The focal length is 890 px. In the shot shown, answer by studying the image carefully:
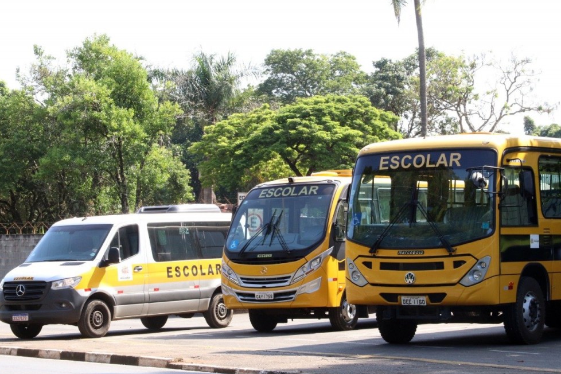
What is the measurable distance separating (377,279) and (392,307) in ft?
1.61

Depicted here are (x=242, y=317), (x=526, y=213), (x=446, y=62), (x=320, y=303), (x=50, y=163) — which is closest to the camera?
(x=526, y=213)

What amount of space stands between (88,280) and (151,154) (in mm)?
22034

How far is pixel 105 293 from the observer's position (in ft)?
56.1

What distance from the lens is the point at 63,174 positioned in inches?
1584

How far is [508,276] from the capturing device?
12783 millimetres

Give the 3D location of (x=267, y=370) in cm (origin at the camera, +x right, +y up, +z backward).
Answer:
(-16, -217, -1054)

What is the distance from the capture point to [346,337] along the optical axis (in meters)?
15.7

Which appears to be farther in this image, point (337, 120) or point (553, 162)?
point (337, 120)

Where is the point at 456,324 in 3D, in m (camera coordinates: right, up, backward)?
(3.65, -2.85, -18.49)

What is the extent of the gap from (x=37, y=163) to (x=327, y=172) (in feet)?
88.7

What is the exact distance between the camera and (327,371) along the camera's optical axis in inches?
409

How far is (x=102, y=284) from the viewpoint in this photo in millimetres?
17075

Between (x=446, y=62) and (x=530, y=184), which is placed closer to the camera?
(x=530, y=184)

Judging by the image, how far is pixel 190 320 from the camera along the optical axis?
2303 cm

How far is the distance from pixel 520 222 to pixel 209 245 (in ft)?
27.3

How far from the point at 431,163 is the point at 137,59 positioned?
95.8 ft

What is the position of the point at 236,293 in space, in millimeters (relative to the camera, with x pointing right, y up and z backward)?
(-824, -1971, -16561)

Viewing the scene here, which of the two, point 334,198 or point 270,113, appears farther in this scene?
point 270,113

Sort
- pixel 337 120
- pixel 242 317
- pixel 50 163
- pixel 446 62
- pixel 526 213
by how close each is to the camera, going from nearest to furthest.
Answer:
pixel 526 213, pixel 242 317, pixel 50 163, pixel 337 120, pixel 446 62

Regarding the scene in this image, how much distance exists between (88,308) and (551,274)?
839 cm

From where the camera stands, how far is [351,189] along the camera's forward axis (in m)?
14.0

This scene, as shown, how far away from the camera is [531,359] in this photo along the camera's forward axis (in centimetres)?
1136
